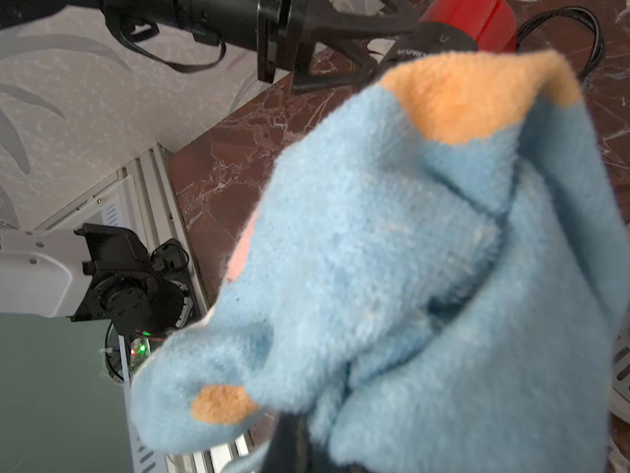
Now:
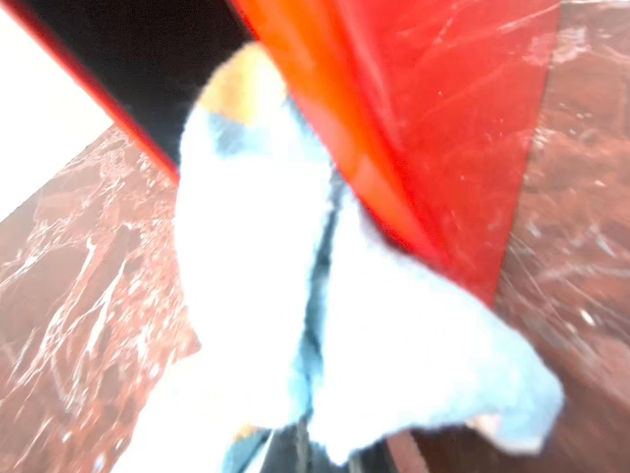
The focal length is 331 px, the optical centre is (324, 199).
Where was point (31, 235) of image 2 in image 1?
[215, 167]
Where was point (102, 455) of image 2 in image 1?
hidden
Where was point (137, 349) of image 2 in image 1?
hidden
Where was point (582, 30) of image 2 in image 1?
hidden
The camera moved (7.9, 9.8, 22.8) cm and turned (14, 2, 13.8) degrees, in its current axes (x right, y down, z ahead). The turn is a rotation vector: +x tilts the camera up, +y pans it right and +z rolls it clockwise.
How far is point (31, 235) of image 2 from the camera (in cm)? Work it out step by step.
Same point in image 1: (215, 167)
Lens distortion: small
With the camera's turn undone = (215, 167) rotated by (-14, -2, -13.8) degrees = (205, 277)
Shift in x = 205 − 31 = 174 px
Pixels from centre = 205 − 324 = -119 px
Depth = (focal length × move right − pixels from centre × move ahead) / shift = (331 × 7.9 − (-119) × 22.8) / 174 = (2614.9 − (-2713.2)) / 174 = 5328.1 / 174 = 30.6 cm
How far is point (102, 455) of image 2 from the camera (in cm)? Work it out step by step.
Same point in image 1: hidden, so can't triangulate
Depth by eye ≈ 14.3 cm
